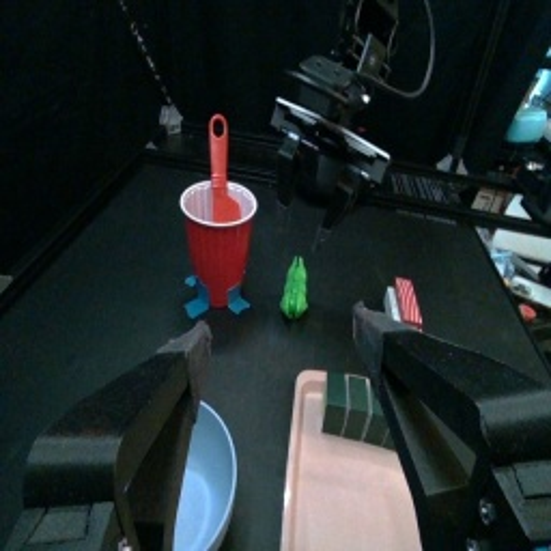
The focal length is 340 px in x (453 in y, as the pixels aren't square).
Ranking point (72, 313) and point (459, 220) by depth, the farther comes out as point (459, 220).
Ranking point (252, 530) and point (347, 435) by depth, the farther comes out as point (347, 435).
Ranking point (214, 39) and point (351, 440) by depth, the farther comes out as point (214, 39).
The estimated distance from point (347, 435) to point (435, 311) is 256 mm.
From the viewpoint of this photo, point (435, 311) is 538 mm away.
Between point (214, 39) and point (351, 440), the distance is 864 mm.
